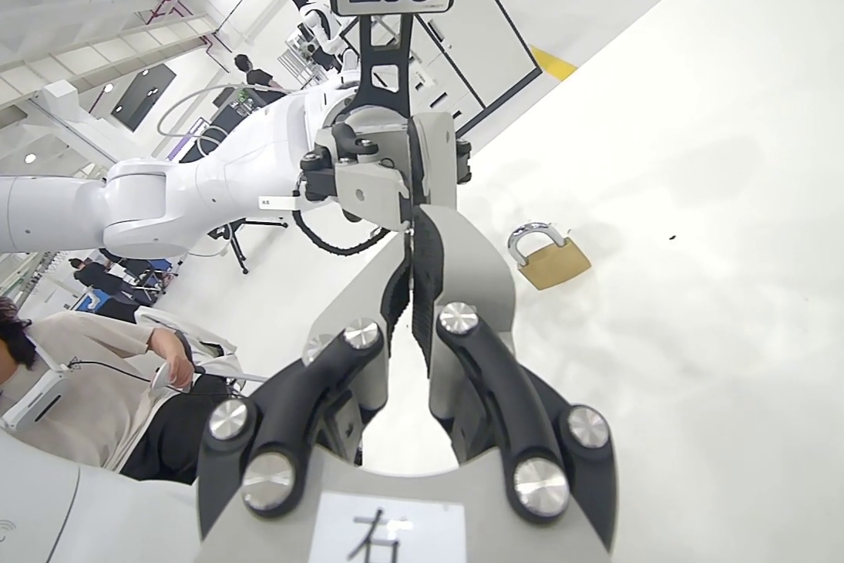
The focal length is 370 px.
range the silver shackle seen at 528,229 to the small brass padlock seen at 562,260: 3.5 cm
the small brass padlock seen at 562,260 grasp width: 4.3 cm
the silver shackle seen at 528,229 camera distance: 27.5 cm
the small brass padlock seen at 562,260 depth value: 27.7 cm
